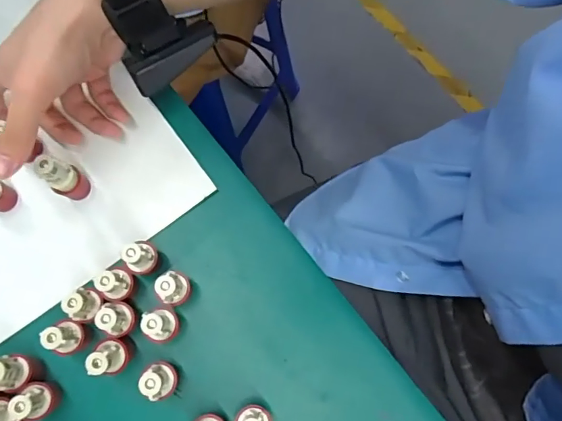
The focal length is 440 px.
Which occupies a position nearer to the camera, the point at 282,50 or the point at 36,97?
the point at 36,97

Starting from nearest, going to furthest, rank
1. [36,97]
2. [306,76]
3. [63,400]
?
[36,97], [63,400], [306,76]

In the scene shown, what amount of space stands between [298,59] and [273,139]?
1.161 ft

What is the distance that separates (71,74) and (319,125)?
3.163ft

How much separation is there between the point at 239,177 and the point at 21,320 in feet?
0.629

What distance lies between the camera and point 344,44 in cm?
122.6

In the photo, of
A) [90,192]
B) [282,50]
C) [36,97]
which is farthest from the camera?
[282,50]

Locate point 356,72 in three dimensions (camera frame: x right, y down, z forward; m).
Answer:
(0.214, -0.389, 1.259)

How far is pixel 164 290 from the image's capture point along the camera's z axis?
0.286m

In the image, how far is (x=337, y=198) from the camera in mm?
459

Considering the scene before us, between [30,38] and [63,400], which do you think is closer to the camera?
[30,38]

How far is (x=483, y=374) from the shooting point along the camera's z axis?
39.7cm

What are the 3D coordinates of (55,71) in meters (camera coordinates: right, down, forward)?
(-0.138, -0.085, 0.269)

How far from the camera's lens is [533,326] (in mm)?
289

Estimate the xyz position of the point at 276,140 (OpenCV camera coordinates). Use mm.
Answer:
(-10, -156, 993)

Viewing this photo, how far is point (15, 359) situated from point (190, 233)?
0.143 m

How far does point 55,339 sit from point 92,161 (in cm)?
14.3

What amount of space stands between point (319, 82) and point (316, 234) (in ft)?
2.932

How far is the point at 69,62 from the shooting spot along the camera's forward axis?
0.892ft

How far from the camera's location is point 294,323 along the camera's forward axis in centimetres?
32.2

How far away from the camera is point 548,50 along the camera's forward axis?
0.722 ft

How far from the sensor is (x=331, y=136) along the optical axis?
1.203 m
